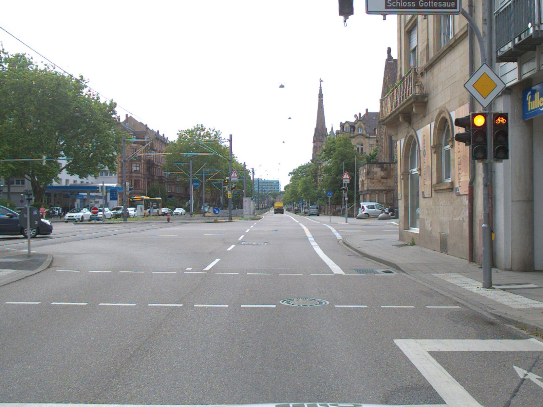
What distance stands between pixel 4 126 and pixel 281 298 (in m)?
66.3

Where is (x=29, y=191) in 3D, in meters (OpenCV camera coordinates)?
(-34.37, -1.67, 79.08)

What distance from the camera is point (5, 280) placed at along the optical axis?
10357 millimetres

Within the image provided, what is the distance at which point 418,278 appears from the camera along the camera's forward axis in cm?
1139

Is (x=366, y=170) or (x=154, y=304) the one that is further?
(x=366, y=170)

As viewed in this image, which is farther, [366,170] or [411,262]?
[366,170]

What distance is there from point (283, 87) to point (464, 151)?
79.1 ft

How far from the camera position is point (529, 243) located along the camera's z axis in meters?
11.9

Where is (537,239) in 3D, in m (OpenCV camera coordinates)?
(5.95, 0.78, 12.08)

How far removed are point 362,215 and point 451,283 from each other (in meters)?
52.1

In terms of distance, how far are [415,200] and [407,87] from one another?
14.8ft

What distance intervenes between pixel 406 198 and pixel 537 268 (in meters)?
9.12

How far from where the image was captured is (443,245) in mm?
15994

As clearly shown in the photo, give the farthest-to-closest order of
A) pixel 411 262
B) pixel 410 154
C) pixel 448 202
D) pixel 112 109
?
pixel 112 109, pixel 410 154, pixel 448 202, pixel 411 262

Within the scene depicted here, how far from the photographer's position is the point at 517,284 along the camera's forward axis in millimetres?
10154

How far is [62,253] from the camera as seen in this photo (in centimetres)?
1667

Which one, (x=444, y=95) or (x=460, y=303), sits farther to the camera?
(x=444, y=95)

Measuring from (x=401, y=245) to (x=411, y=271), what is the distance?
7018 millimetres

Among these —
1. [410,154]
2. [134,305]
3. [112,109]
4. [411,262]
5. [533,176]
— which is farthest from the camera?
[112,109]

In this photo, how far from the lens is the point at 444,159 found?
1656 cm

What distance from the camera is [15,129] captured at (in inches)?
2683

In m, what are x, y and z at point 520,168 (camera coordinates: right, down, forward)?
(5.53, -0.73, 11.98)

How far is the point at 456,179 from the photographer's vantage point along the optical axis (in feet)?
48.5
